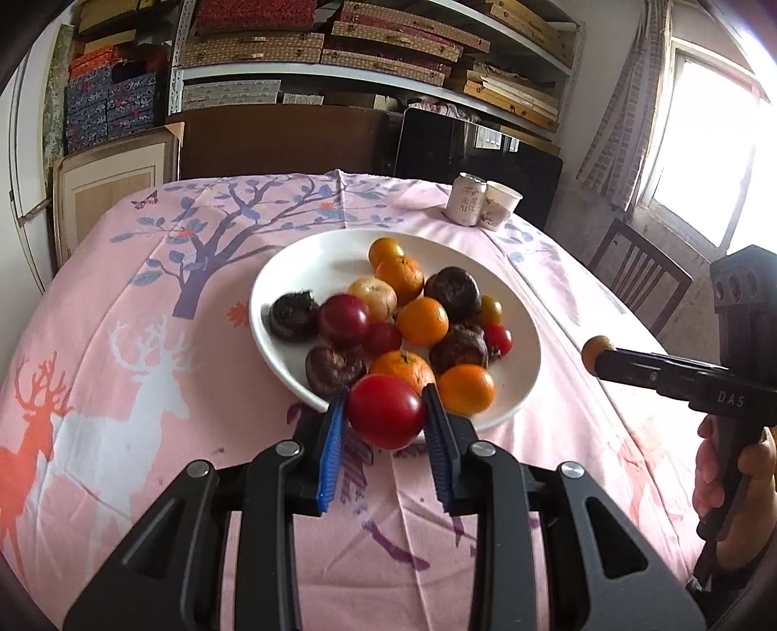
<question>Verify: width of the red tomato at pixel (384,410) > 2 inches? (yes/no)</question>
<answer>No.</answer>
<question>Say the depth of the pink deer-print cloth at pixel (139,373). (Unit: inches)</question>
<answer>6.7 inches.</answer>
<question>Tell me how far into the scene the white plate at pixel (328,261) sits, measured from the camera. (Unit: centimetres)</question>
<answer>30.7 centimetres.</answer>
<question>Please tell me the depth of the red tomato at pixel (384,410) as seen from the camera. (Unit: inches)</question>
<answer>4.1 inches.</answer>
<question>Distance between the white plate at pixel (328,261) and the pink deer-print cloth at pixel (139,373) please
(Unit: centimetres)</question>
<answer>21.5 centimetres.</answer>
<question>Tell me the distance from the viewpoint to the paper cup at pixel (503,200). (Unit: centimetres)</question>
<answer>49.1 centimetres.</answer>
